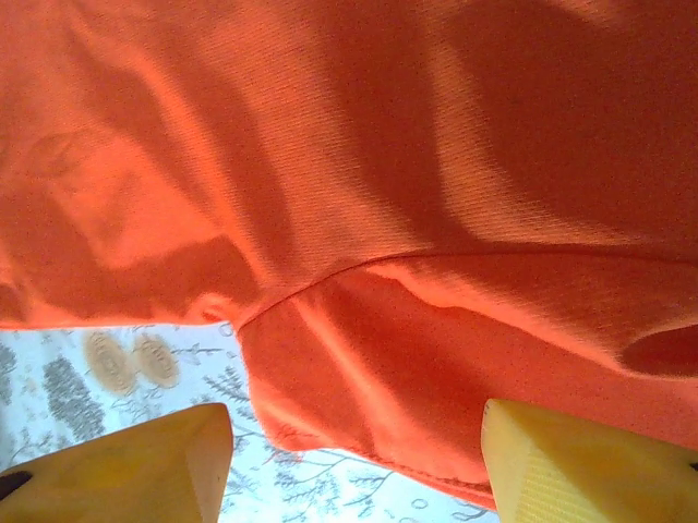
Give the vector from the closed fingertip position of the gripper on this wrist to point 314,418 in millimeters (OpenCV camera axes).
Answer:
(-15, 22, 62)

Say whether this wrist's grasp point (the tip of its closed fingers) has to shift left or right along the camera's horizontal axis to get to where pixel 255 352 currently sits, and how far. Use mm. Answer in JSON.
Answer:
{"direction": "left", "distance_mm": 38}

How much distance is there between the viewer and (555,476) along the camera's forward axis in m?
0.06

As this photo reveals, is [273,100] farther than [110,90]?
No

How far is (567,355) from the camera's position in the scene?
0.12 meters

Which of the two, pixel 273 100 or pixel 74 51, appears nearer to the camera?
pixel 273 100

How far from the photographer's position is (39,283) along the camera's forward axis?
225mm

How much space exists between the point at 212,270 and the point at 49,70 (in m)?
0.12

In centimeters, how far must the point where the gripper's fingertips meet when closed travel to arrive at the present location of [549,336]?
5.8

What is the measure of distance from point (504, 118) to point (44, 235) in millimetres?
229

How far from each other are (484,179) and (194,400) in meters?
0.17

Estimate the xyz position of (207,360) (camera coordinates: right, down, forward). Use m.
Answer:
(-0.066, 0.045, 0.194)

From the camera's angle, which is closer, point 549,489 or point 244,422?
point 549,489

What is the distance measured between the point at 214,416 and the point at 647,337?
0.344 feet

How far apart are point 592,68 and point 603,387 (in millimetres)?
85

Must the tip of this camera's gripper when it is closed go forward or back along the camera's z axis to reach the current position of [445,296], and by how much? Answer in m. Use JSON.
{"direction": "forward", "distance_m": 0.031}

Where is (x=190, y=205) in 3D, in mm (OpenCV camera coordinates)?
(-64, -22, 168)

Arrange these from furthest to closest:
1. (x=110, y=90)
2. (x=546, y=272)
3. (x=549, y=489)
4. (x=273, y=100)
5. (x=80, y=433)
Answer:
(x=80, y=433), (x=110, y=90), (x=273, y=100), (x=546, y=272), (x=549, y=489)

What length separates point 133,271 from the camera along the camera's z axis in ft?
0.64

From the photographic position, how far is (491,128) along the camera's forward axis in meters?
0.11

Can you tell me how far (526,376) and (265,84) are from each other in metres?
0.12

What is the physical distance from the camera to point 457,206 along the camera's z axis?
0.390 feet

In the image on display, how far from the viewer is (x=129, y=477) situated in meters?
0.06

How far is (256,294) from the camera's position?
0.16 m

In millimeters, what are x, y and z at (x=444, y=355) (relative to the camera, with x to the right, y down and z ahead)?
(29, 30, 135)

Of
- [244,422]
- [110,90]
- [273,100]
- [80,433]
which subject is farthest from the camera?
[80,433]

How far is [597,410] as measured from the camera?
0.399 ft
